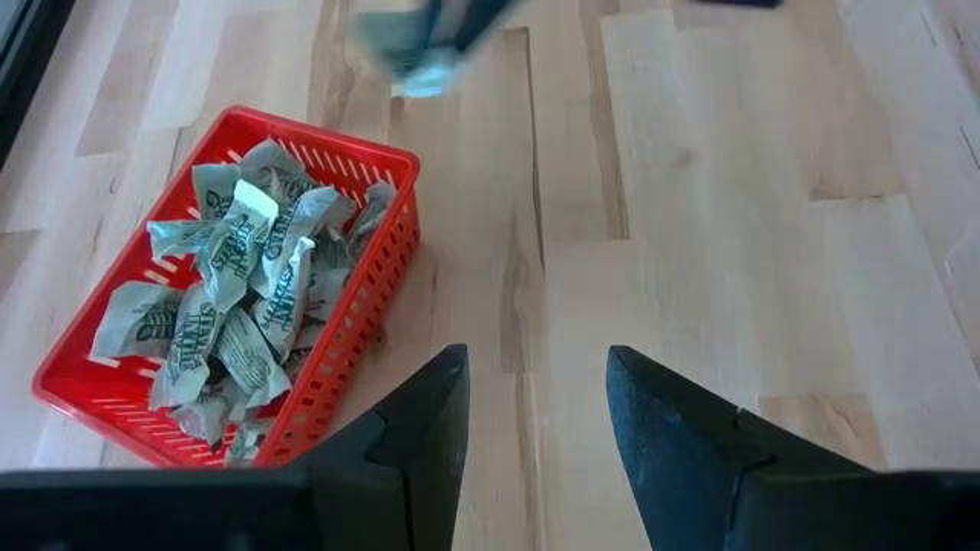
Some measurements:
> Would lining up on the red basket at pixel (94, 387) mean heading right? (Y/N)
N
> The gripper must shift which way to line up with the packet at pixel (138, 326), left or right? Use a full sentence.
With the gripper as reference, the packet at pixel (138, 326) sits to the left.
> How much higher or lower than the tool line is the red basket at pixel (94, 387), as seen by the wrist camera in inches? Use a full sentence.
Relative to where the jaws point in the wrist view, the red basket at pixel (94, 387) is 2.4 in down.
> Is the red basket at pixel (94, 387) beyond where the jaws end up after a 1.4 in advance along their pointing direction? (Y/N)
Y
